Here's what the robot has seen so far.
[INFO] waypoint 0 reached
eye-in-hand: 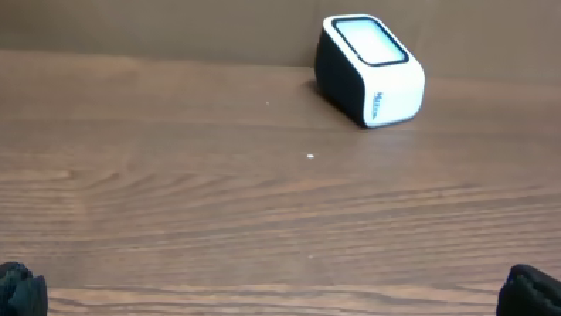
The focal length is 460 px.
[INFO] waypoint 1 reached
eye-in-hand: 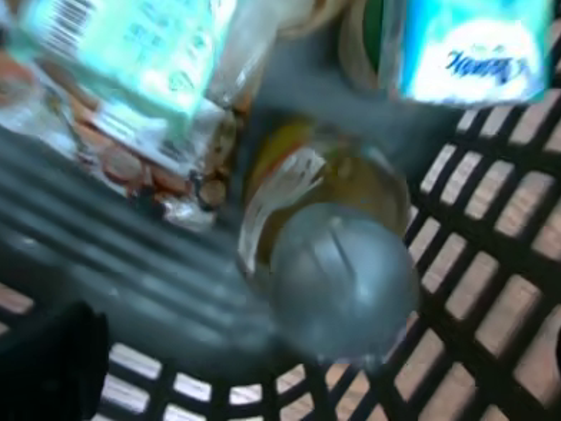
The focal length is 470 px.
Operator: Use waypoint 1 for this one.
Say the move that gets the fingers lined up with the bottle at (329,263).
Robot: Move 4 millimetres right and 6 millimetres up.
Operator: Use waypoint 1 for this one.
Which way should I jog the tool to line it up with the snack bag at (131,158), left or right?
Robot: Left, judging by the image.
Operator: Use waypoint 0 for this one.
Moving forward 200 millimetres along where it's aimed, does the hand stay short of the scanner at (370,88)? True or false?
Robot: True
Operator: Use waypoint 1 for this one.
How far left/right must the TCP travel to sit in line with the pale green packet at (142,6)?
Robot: 79 millimetres left, more or less.
